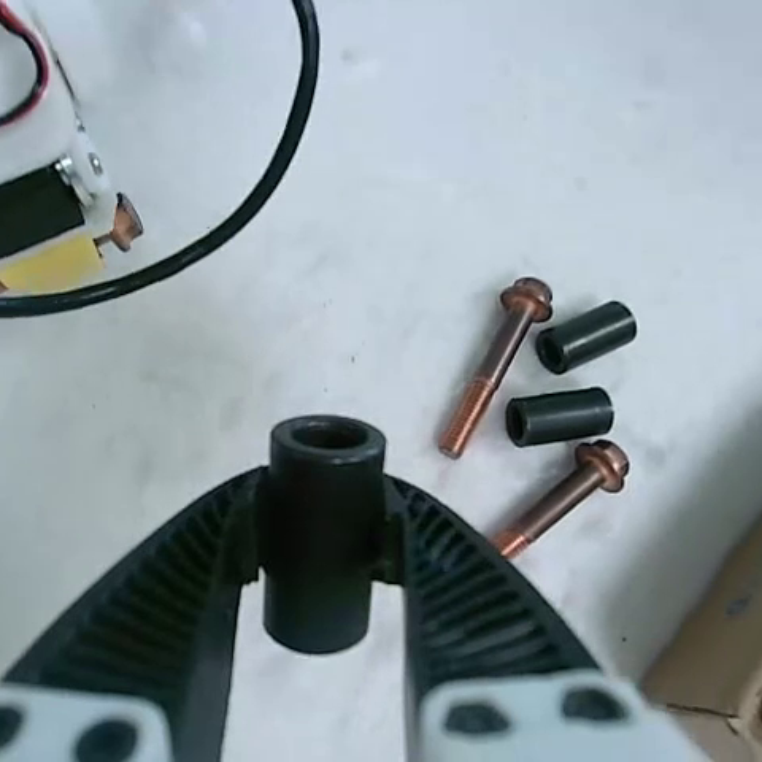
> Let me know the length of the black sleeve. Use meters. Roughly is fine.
0.04
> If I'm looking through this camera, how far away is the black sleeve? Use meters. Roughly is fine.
0.12
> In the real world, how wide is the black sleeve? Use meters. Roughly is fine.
0.02
